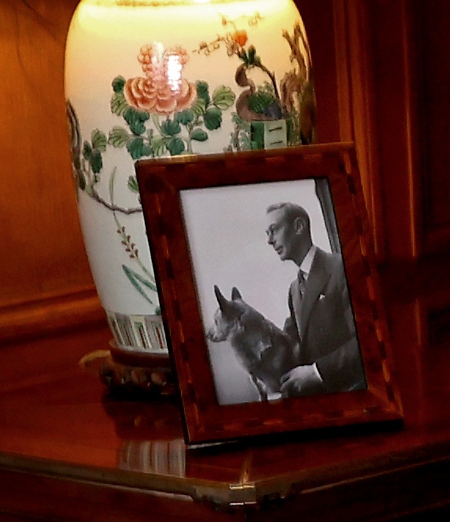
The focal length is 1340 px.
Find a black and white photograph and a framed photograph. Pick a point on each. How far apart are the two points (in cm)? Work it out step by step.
Black and white photograph: at (272, 291), depth ≈ 118.2 cm
Framed photograph: at (270, 292), depth ≈ 118.1 cm
Difference in the image plane ≈ 0.2 cm
Depth difference = 118.2 − 118.1 = 0.1 cm
Straight-line distance = √(difference in the image plane² + depth difference²) = √(0.2² + 0.1²) = 0.2 cm
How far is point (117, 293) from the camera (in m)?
1.342
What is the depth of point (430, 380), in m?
1.315
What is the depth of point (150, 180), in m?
1.180
